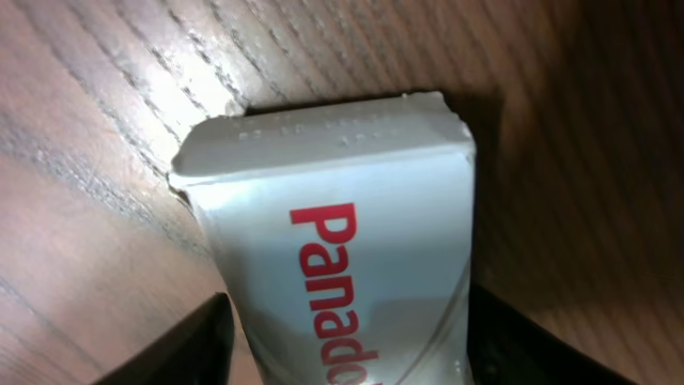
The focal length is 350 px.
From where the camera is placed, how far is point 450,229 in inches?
2.55

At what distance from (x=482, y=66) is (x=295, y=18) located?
1.46 inches

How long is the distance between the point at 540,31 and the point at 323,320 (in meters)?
0.071

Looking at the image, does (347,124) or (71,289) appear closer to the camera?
(347,124)

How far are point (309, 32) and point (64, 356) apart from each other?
0.139 metres

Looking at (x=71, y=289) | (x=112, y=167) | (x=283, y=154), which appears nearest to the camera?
(x=283, y=154)

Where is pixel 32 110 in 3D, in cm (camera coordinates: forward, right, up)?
(7.8, -7.0, 1.8)

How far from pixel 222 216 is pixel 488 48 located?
5.9cm

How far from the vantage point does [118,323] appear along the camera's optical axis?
0.364ft

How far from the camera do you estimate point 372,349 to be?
0.256ft

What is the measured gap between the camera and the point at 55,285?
10.5 cm

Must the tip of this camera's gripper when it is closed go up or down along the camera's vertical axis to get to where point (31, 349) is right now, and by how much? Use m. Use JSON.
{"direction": "down", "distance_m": 0.020}

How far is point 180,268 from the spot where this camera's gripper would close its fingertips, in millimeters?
47

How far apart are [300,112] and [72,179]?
0.205 ft

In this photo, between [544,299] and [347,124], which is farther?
[544,299]

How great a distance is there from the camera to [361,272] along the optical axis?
0.226 ft

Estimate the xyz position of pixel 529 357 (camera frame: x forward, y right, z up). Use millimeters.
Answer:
(62, 34, -30)

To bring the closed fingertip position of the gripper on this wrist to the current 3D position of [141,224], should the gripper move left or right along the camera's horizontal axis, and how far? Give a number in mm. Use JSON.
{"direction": "left", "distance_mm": 52}

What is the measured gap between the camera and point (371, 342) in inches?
3.04

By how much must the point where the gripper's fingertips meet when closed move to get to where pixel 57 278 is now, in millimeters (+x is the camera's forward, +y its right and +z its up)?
(9, -85, 8)

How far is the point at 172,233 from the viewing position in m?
0.092

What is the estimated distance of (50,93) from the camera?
3.00 inches

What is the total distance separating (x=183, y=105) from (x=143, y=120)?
0.035 ft

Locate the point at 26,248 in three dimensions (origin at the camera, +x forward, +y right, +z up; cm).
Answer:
(9.9, -9.0, -1.7)

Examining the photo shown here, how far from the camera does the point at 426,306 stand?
0.241ft

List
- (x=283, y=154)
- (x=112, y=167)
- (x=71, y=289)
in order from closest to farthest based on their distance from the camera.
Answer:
(x=283, y=154), (x=112, y=167), (x=71, y=289)
